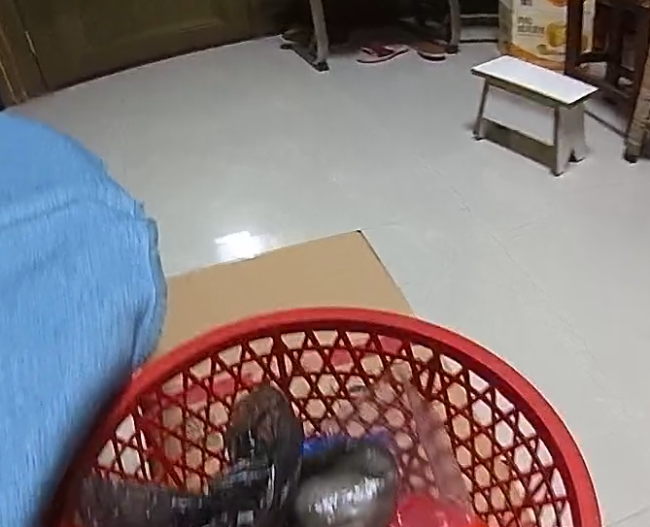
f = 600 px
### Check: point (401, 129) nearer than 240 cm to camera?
yes

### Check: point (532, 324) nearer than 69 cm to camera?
no

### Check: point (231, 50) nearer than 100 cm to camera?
no

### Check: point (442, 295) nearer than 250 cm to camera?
yes

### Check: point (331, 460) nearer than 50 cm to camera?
yes

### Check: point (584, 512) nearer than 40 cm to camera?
yes

